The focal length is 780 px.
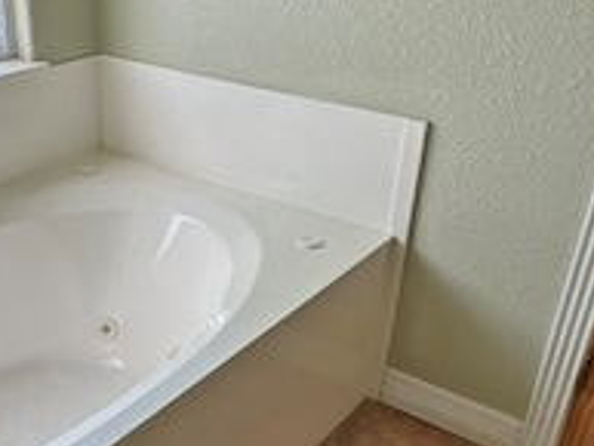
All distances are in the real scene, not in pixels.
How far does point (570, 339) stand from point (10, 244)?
1365 mm

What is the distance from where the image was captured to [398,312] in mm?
2052

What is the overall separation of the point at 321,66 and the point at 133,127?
0.68 metres

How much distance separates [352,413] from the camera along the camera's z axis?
2092mm

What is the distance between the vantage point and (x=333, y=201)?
6.68 feet

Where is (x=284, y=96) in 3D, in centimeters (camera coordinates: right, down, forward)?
(-5, -31, 201)

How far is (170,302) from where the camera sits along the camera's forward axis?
6.70 feet

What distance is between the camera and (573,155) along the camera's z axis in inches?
67.4

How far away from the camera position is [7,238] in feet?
6.37

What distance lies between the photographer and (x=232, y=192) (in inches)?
85.4

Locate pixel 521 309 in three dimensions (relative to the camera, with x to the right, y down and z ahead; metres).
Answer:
(0.49, 0.21, 1.88)

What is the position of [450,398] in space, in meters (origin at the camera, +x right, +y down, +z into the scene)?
(0.38, 0.46, 2.05)

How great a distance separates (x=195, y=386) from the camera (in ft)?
4.49

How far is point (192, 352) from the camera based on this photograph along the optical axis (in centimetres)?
147
